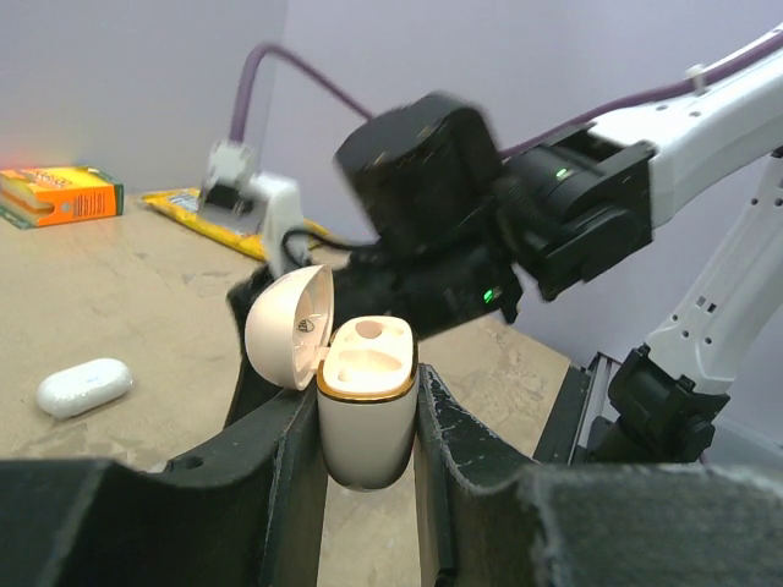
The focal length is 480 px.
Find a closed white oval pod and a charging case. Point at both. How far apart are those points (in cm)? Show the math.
Closed white oval pod: pixel (83, 387), depth ≈ 36.6 cm
Charging case: pixel (363, 422), depth ≈ 9.9 cm
Offset across the image ≈ 24.1 cm
Depth offset = 36.6 − 9.9 = 26.7 cm
Total distance = √(offset across the image² + depth offset²) = √(24.1² + 26.7²) = 36.0 cm
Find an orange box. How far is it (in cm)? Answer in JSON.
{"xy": [55, 196], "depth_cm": 58.1}
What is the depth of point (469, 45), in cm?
72.2
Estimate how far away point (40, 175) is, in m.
0.599
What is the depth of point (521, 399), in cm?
58.6
